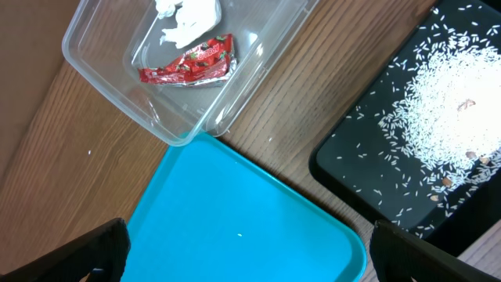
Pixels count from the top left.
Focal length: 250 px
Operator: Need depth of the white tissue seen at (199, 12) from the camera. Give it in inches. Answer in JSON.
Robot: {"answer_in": 12.1}
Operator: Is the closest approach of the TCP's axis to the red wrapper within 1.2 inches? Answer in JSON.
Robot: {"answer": false}
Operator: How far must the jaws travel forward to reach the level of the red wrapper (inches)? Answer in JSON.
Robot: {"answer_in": 10.3}
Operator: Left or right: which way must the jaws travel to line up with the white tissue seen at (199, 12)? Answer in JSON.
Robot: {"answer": "left"}
